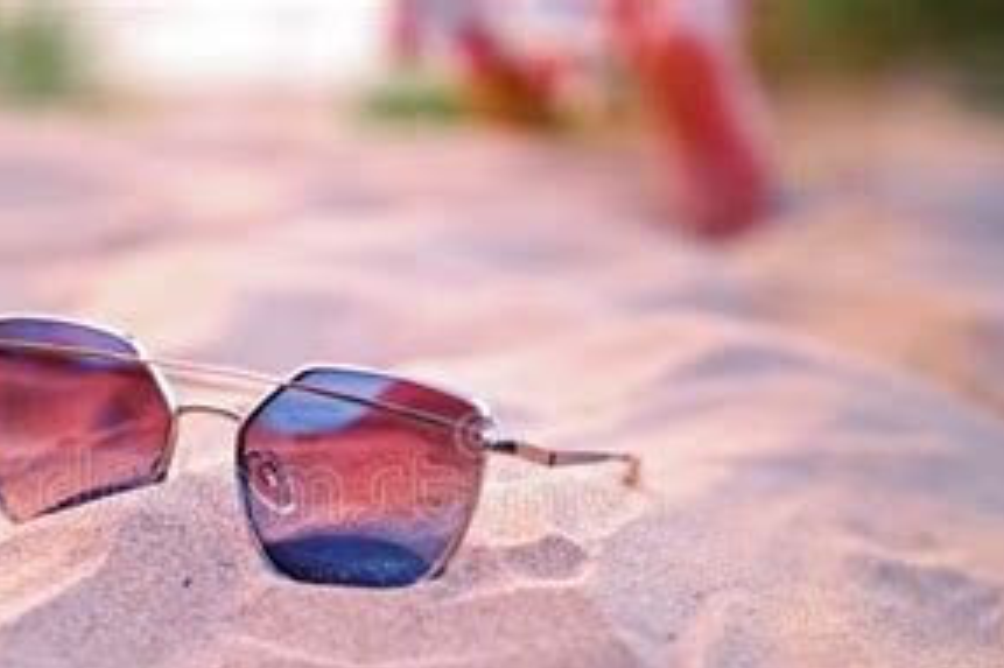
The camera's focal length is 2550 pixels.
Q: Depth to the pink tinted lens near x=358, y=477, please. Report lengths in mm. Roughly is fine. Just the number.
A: 592
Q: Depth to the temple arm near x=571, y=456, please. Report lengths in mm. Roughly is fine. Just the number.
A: 626
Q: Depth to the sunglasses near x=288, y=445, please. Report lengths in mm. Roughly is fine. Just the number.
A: 589
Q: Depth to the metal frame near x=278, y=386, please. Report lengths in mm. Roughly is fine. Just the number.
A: 590
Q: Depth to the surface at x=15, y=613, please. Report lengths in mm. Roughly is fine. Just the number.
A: 558
